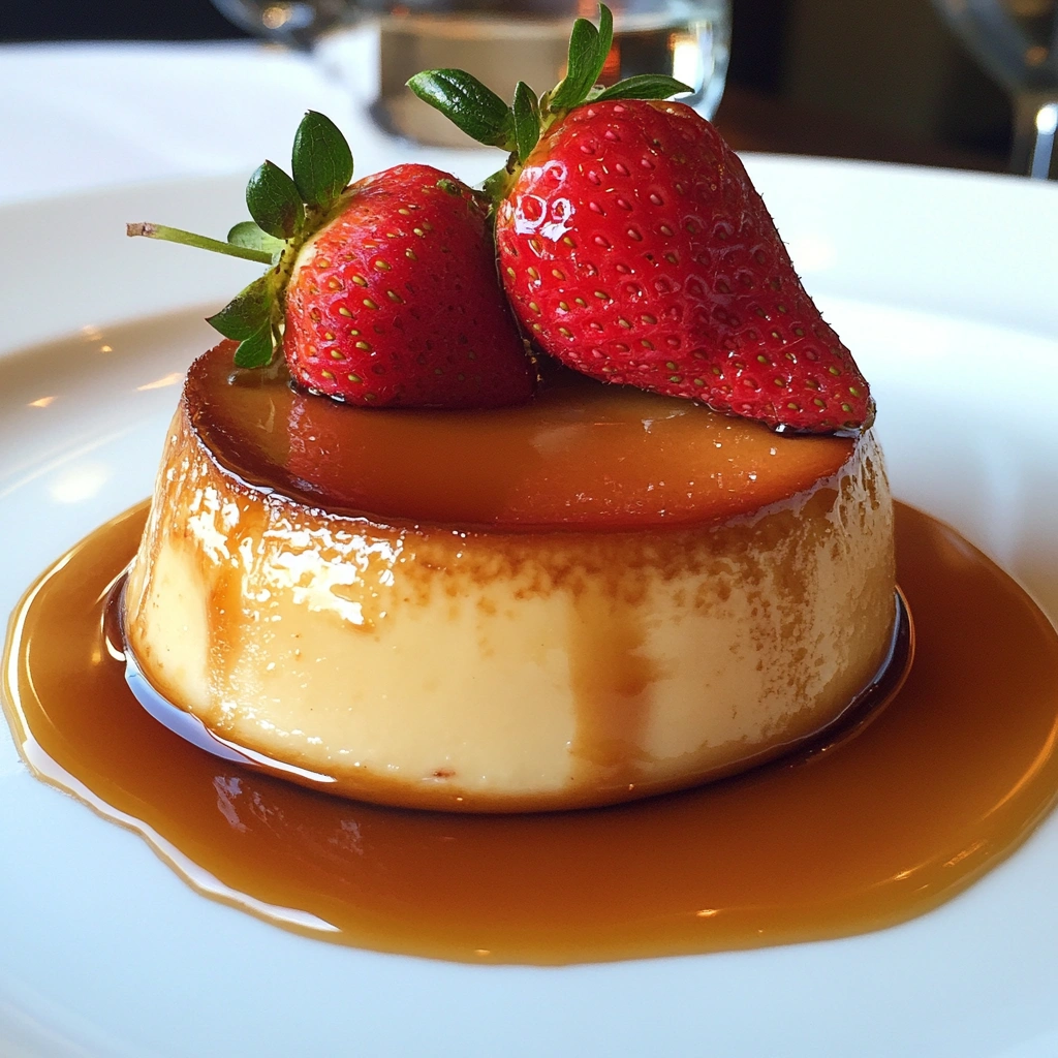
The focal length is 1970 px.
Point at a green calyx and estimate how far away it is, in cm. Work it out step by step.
Pixel: (274, 232)
Opposite edges: (225, 337), (329, 119)
Apparent size = sqrt((329 - 225)**2 + (337 - 119)**2) = 242 px
True size ~ 2.5 cm
Distance from the camera = focal length * true size / apparent size = 1970 * 2.5 / 242 = 20.4 cm
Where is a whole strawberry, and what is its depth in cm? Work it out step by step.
Pixel: (653, 249)
Opposite edges: (456, 71), (831, 430)
Apparent size = sqrt((831 - 456)**2 + (430 - 71)**2) = 519 px
True size ~ 5.2 cm
Distance from the camera = focal length * true size / apparent size = 1970 * 5.2 / 519 = 19.7 cm
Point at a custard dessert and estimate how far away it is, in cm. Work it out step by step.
Pixel: (505, 588)
Opposite edges: (130, 578), (892, 604)
Apparent size = sqrt((892 - 130)**2 + (604 - 578)**2) = 762 px
True size ~ 7.8 cm
Distance from the camera = focal length * true size / apparent size = 1970 * 7.8 / 762 = 20.2 cm
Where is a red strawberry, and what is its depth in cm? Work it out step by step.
Pixel: (370, 282)
Opposite edges: (129, 225), (532, 384)
Apparent size = sqrt((532 - 129)**2 + (384 - 225)**2) = 433 px
True size ~ 4.4 cm
Distance from the camera = focal length * true size / apparent size = 1970 * 4.4 / 433 = 20.0 cm
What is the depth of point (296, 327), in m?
0.204
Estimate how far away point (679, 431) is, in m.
0.207
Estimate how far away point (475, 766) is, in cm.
20.0
